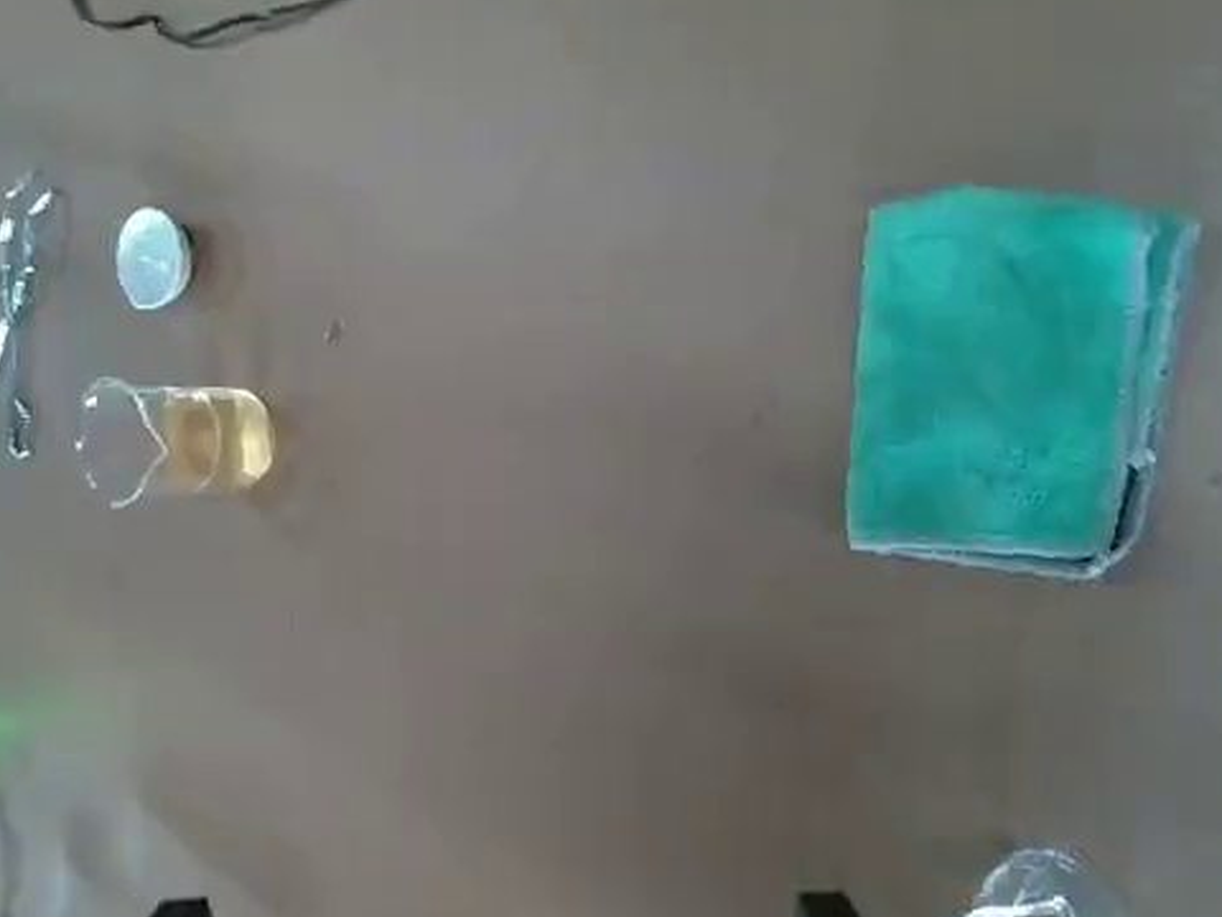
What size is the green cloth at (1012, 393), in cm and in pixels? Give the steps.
True size: about 14.6 cm
Endpoints: (991, 563), (1037, 194)
Size in pixels = sqrt((1037 - 991)^2 + (563 - 194)^2) = 372 px
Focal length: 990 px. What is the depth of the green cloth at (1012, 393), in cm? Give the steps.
Distance = focal length * true size / size in pixels = 990 * 14.6 / 372 = 38.9 cm
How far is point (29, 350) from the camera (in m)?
0.816
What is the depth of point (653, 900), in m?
0.533
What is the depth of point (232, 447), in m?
0.630
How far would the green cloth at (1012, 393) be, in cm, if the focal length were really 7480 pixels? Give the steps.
Distance = focal length * true size / size in pixels = 7480 * 14.6 / 372 = 293.6 cm
